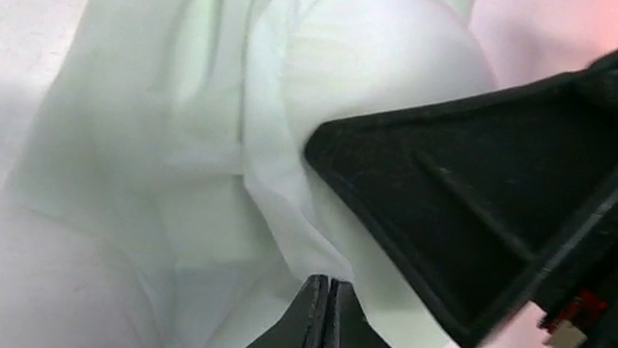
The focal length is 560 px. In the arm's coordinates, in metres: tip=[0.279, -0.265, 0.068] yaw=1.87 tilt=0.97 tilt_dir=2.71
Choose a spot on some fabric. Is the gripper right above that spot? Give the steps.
Fabric: pixel (262, 9)
Spot straight below the gripper: (330, 287)
Gap right in the picture: about 0.004 m
Gap up in the picture: about 0.075 m
Picture right, in the arm's axes = (cos(yaw), sin(yaw)) = (cos(1.87), sin(1.87)) = (-0.295, 0.956)
Picture up, in the arm's axes = (-sin(yaw), cos(yaw)) = (-0.956, -0.295)
Move = gap right * picture right + gap up * picture up = 0.004 * (-0.295, 0.956) + 0.075 * (-0.956, -0.295) = (-0.073, -0.018) m
Goal = tip + move = (0.279, -0.265) + (-0.073, -0.018) = (0.206, -0.283) m
Distance to move = sqrt((-0.073)^2 + (-0.018)^2) = 0.075 m
Lined up (within 0.02 m)? 0.075 >= 0.02, so no
